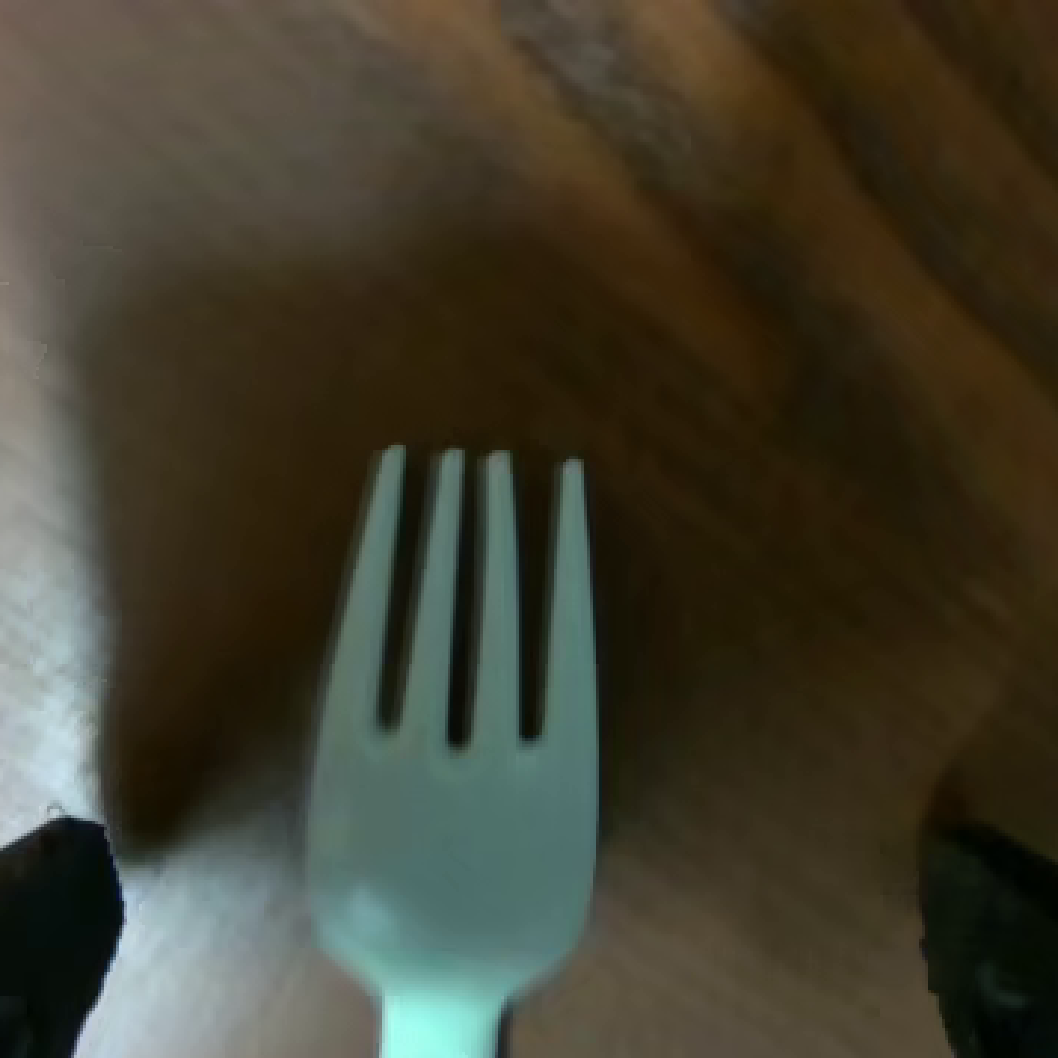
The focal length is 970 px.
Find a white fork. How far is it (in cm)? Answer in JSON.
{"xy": [451, 828], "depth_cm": 8.3}
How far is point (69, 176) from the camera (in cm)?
7.6
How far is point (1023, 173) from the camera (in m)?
0.074
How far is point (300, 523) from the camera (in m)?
0.086
